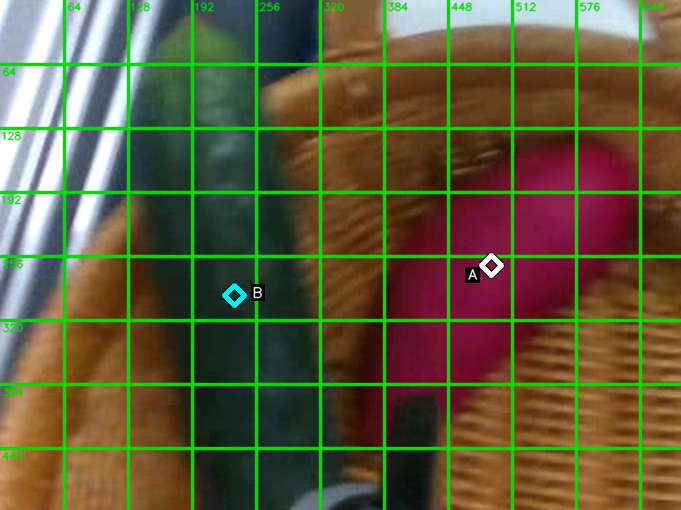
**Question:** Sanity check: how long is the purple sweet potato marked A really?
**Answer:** 100 millimetres

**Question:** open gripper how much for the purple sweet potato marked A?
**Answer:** 46 millimetres

